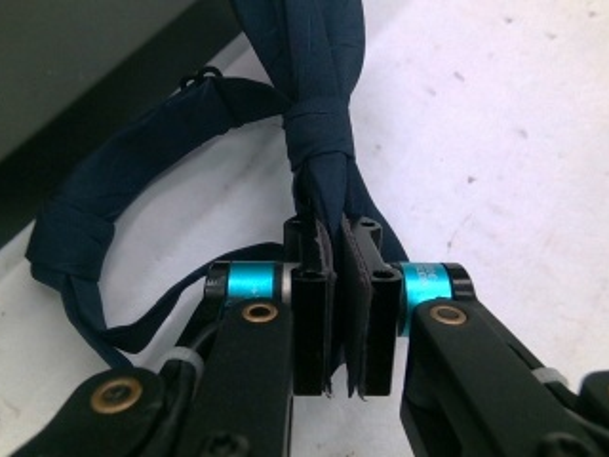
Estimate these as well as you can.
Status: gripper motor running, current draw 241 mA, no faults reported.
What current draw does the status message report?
The reported current draw is 241 mA.
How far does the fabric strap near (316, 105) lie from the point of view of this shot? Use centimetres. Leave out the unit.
9.4
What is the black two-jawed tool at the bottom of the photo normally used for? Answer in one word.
Gripping
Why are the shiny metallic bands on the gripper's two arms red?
They're actually bright blue, not red.
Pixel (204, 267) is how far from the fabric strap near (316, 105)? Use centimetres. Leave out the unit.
5.9
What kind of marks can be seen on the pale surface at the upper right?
Small scattered dark specks
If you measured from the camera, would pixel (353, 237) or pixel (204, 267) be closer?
pixel (353, 237)
